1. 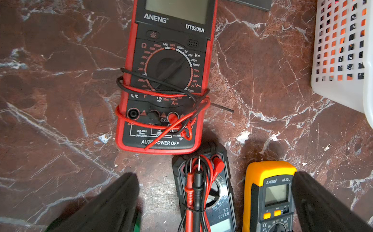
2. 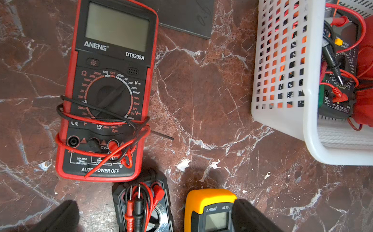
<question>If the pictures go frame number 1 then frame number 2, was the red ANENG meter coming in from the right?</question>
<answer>yes</answer>
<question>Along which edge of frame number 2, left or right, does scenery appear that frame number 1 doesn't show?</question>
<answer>right</answer>
